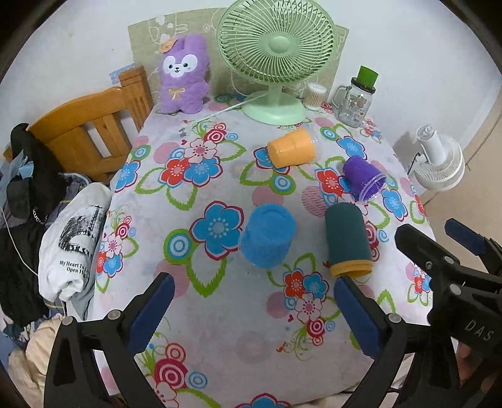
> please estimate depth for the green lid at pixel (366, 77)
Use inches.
The camera's distance to the green lid at pixel (366, 77) comes out to 12.9 inches.
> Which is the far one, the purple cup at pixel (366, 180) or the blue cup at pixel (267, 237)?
Between the purple cup at pixel (366, 180) and the blue cup at pixel (267, 237), the one lying at greater depth is the purple cup.
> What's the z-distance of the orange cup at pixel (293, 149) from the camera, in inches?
The estimated depth of the orange cup at pixel (293, 149) from the camera is 12.5 inches.
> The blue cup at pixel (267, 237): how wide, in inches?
The blue cup at pixel (267, 237) is roughly 2.1 inches across.
